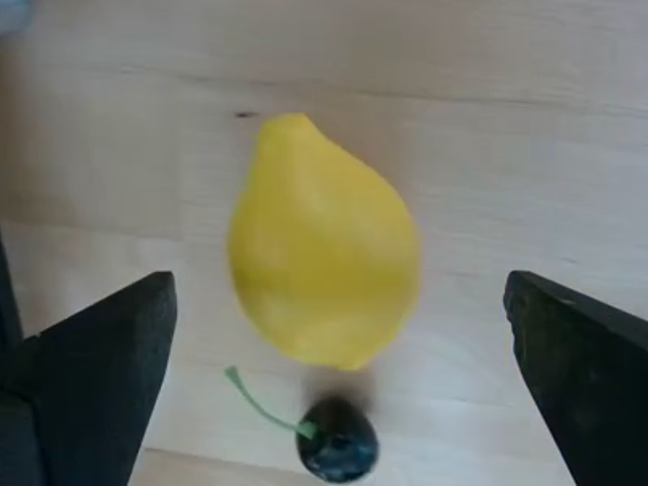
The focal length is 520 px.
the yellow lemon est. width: 1.9 in.
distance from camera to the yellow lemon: 4.4 in.
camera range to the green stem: 6.4 in.
